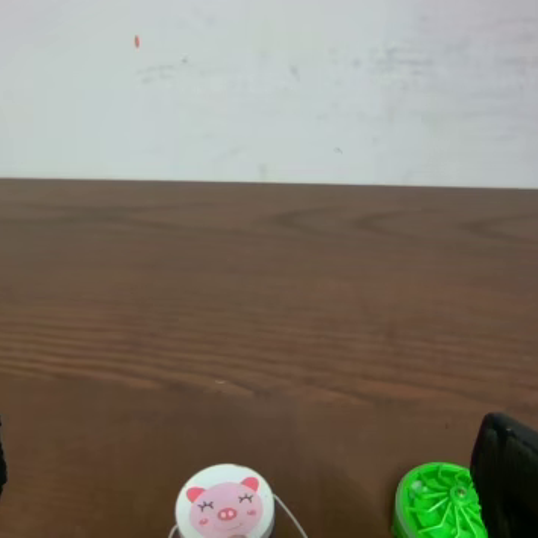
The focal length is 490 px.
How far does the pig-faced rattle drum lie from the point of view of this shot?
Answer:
9.8 in
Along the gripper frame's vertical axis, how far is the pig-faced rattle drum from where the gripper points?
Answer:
5.7 in down
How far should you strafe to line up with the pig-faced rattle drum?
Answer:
0.1 in to the left
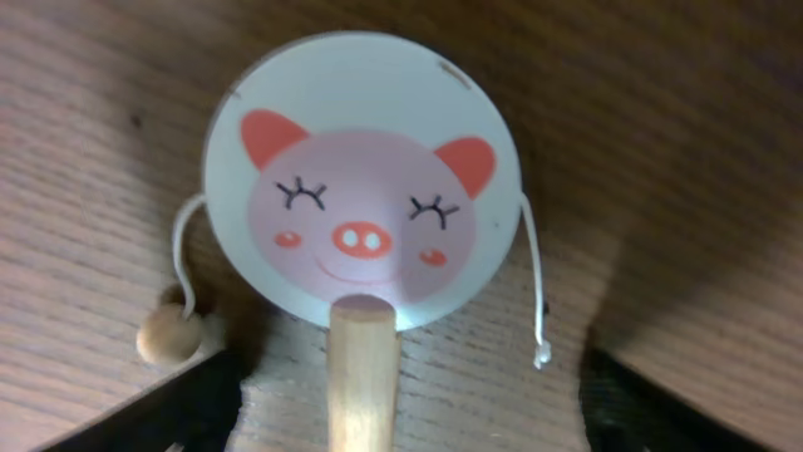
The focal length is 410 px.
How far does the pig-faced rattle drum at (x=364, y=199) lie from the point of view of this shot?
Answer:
2.5 in
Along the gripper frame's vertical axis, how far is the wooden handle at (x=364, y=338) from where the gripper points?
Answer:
0.9 in up
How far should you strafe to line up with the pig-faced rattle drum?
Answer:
0.2 in to the left
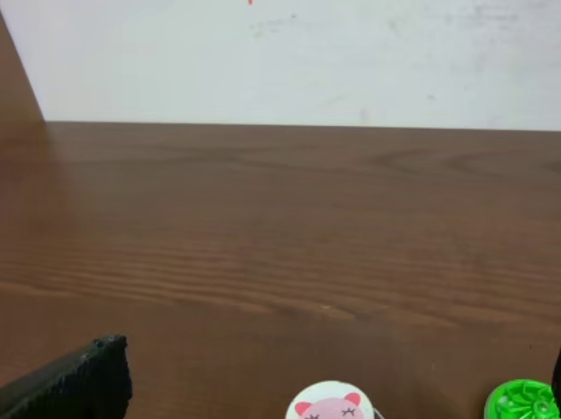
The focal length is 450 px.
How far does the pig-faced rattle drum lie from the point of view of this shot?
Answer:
9.8 in
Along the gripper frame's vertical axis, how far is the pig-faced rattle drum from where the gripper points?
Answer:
5.7 in down
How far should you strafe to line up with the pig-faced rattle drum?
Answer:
0.1 in to the left
